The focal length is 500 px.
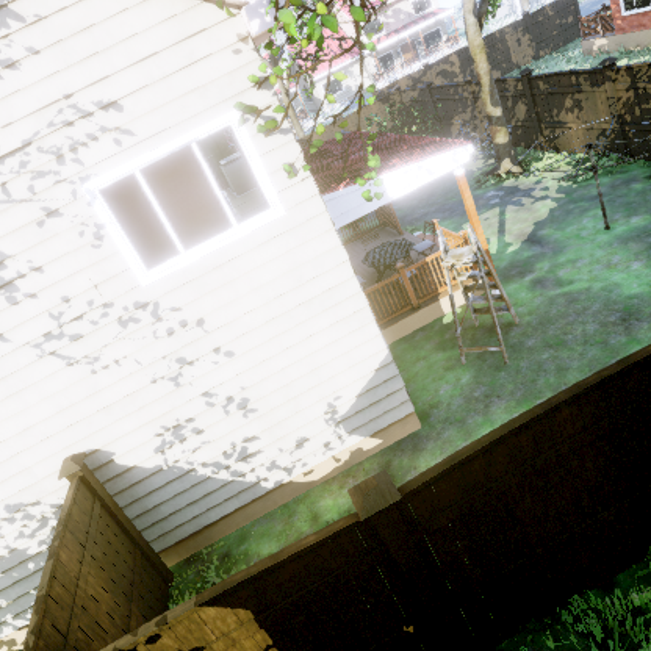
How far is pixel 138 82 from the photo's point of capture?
515 cm

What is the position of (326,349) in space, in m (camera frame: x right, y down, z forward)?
(-0.01, 0.30, 7.18)

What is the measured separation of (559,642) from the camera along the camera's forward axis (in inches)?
210

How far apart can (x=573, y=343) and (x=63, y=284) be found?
25.0ft

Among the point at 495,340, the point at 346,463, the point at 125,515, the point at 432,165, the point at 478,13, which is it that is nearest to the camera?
the point at 125,515

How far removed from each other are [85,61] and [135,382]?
3920 millimetres

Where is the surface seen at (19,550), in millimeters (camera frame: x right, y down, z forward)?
(-4264, 3076, 7056)

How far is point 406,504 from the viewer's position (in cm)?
441

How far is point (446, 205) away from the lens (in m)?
15.1

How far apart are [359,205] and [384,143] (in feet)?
10.1

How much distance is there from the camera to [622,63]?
1975 centimetres

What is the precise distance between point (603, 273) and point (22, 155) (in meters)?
9.58

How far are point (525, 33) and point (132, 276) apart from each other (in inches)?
1118

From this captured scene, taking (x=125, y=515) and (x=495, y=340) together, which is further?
(x=495, y=340)

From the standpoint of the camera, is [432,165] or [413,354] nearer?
[432,165]

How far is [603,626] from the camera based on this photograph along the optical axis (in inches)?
208

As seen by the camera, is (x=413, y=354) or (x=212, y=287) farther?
(x=413, y=354)

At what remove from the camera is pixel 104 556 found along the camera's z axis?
6.27 meters

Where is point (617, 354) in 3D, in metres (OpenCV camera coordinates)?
(4.31, 0.37, 7.89)

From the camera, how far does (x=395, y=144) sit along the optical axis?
10404 millimetres

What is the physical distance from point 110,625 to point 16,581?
2.48m

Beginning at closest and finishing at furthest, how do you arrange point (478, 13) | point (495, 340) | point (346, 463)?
point (346, 463) → point (495, 340) → point (478, 13)

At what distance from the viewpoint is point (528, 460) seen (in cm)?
460
